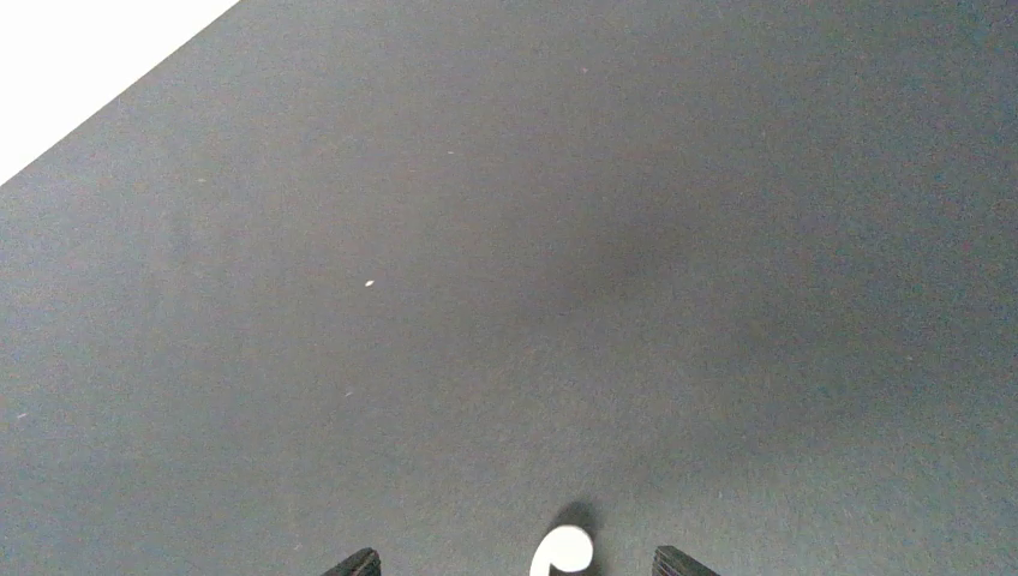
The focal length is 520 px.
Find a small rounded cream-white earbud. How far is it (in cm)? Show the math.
Position in the image: (563, 552)
Edge pixels: (537, 550), (592, 550)
Size in pixels = 592 - 537 = 55 px
True size ≈ 1.8 cm
Distance = focal length × true size / size in pixels = 520 × 1.8 / 55 = 17.0 cm
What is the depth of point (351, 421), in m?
0.21
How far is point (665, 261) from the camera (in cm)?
18.1
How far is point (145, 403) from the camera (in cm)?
26.1
